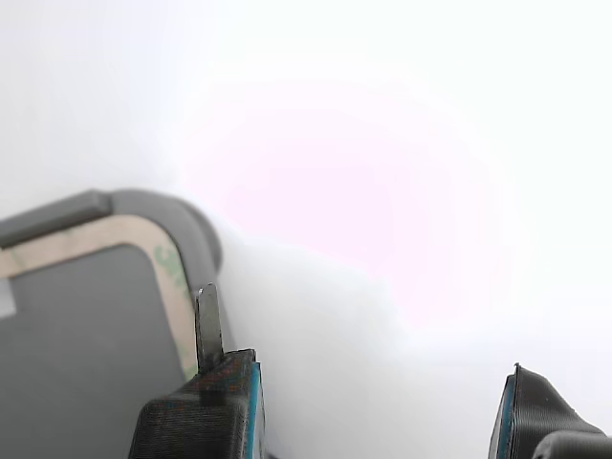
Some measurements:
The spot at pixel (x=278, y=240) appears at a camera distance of 29.9 cm.
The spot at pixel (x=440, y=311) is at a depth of 30.4 cm.
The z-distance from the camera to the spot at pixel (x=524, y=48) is 29.9 cm.
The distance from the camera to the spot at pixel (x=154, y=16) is 28.8 cm.
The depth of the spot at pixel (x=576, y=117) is 30.2 cm.
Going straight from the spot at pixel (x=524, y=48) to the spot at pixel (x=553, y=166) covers 6.1 cm.
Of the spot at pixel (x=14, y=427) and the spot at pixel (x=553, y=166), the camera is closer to the spot at pixel (x=14, y=427).
